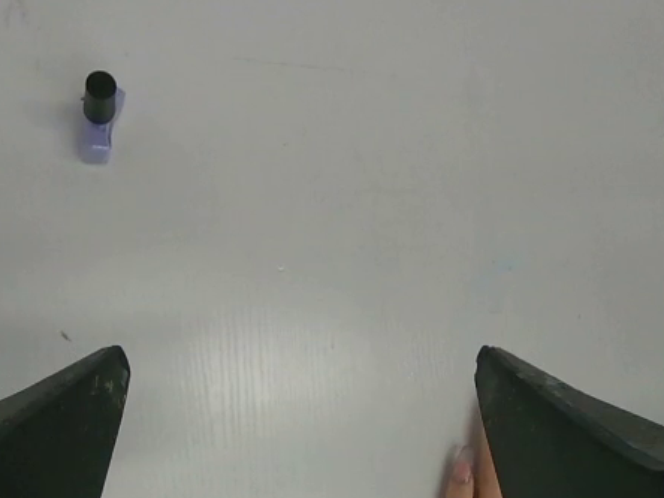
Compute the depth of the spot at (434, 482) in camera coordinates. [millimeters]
around 404 millimeters
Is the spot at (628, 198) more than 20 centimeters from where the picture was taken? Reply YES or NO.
YES
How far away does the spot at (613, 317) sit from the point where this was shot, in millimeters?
around 496 millimeters
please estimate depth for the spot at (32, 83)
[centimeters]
around 34.0 centimeters
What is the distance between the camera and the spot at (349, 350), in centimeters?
around 39.5 centimeters
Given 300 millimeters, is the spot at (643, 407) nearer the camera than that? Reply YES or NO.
NO
